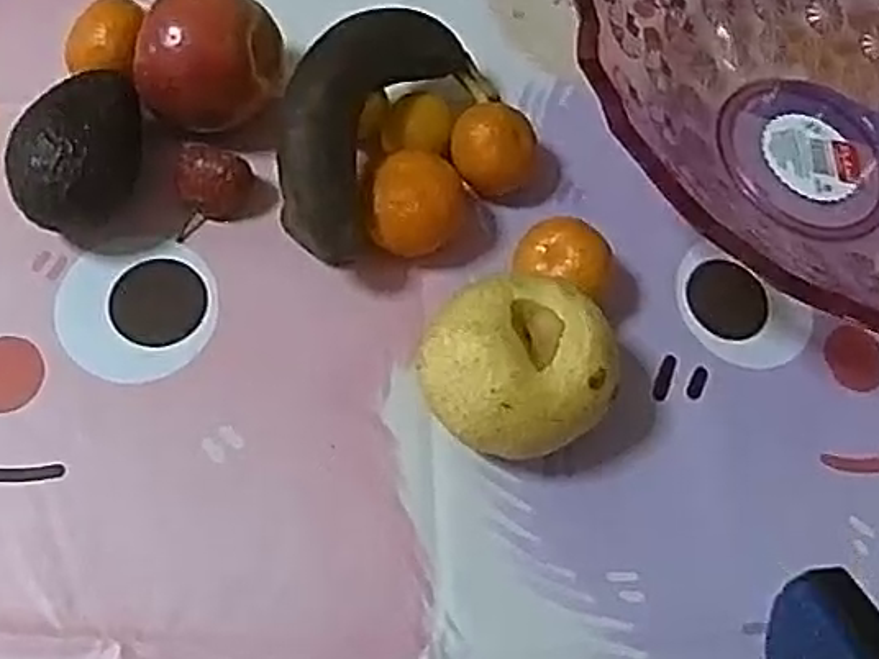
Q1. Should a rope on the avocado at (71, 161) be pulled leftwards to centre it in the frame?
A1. no

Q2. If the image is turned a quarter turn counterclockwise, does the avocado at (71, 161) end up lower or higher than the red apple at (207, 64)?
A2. lower

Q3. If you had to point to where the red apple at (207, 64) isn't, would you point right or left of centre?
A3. right

